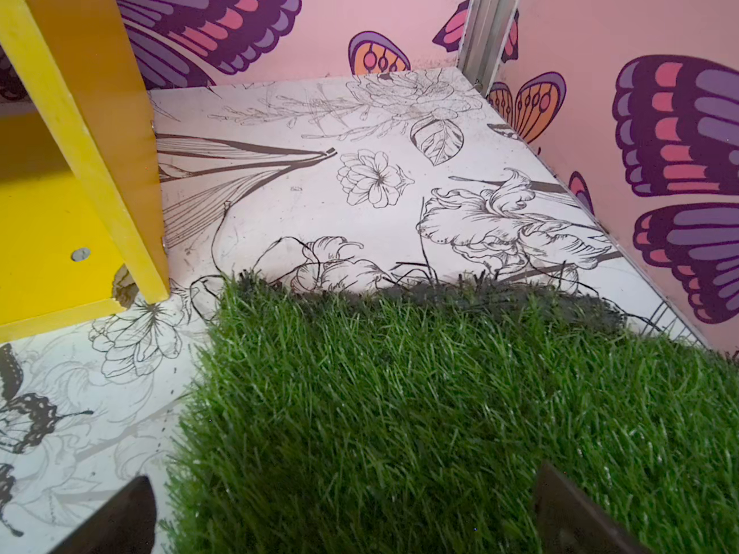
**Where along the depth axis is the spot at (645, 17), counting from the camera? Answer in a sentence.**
The camera is 28.4 centimeters from the spot at (645, 17).

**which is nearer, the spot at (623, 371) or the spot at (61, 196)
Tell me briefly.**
Closer: the spot at (623, 371)

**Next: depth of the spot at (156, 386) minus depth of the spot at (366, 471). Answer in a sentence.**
It's 4.0 centimeters deeper.

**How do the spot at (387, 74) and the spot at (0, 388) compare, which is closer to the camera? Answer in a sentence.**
The nearer one is the spot at (0, 388).

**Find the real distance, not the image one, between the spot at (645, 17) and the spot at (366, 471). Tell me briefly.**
Around 33.7 centimeters.

